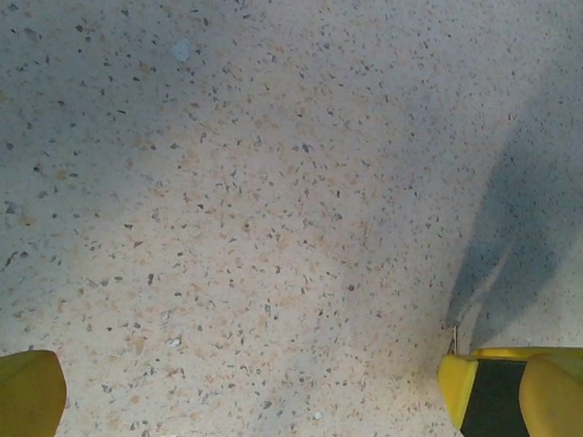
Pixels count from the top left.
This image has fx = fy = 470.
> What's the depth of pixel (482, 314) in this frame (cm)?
30.6 cm
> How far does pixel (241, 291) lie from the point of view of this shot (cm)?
20.3 cm
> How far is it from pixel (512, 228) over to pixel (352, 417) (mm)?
187 mm
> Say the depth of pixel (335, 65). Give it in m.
0.246 m
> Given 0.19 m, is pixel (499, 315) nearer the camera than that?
no
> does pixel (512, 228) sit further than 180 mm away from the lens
yes
